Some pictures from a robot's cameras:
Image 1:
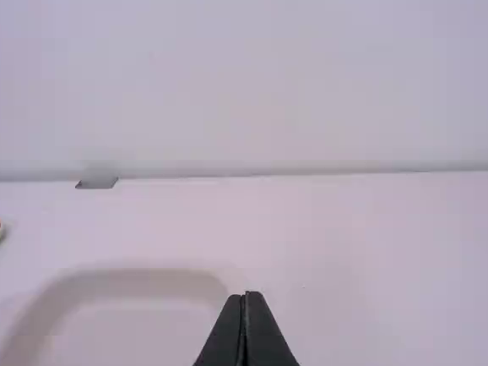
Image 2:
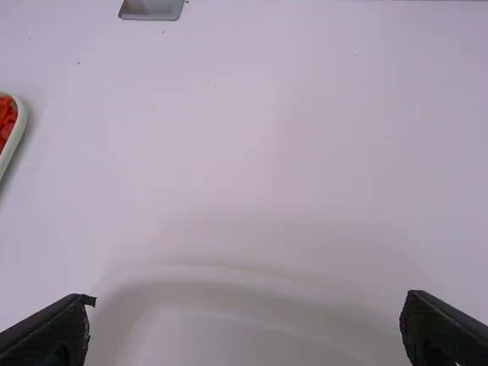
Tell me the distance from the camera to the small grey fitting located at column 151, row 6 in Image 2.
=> Roughly 34.4 cm
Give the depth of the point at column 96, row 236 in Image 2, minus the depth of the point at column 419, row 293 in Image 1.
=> -10.4 cm
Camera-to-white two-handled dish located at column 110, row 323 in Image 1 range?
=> Roughly 31.4 cm
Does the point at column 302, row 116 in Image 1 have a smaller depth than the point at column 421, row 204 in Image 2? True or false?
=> False
